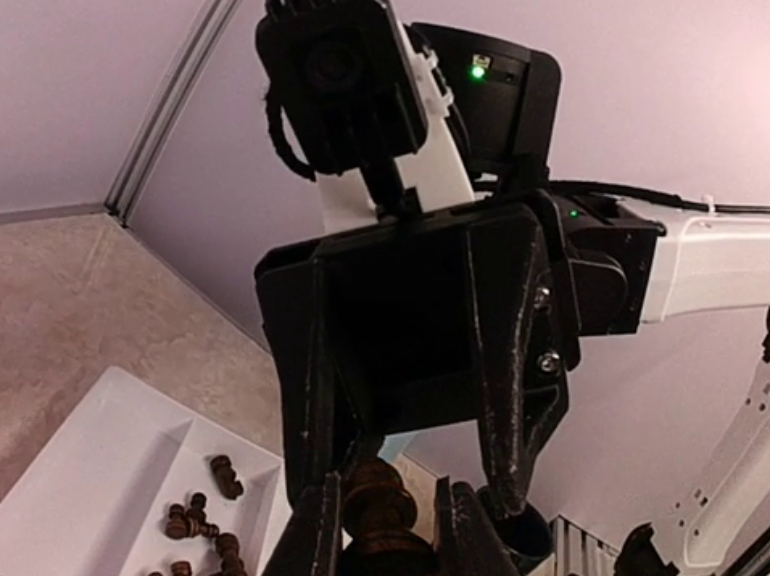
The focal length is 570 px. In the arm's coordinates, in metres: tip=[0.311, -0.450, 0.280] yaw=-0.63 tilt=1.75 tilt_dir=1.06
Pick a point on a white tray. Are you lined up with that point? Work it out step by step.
White tray: at (74, 534)
Going straight down, the gripper lands at: (385, 507)
Offset right in the image ≈ -0.072 m
Offset up in the image ≈ 0.156 m, after correcting for the viewing angle (in raw pixels, the point is below the landing spot)
Image right, in the arm's axes = (cos(yaw), sin(yaw)) = (cos(-0.63), sin(-0.63)) = (0.808, -0.589)
Image up, in the arm's axes = (-sin(yaw), cos(yaw)) = (0.589, 0.808)
Move = offset right × image right + offset up × image up = -0.072 × (0.808, -0.589) + 0.156 × (0.589, 0.808) = (0.034, 0.168) m
Target = tip + move = (0.311, -0.450) + (0.034, 0.168) = (0.345, -0.282) m
Length of the move = √(0.034² + 0.168²) = 0.171 m
Lined up (within 0.02 m)? 0.171 ≥ 0.02, so no
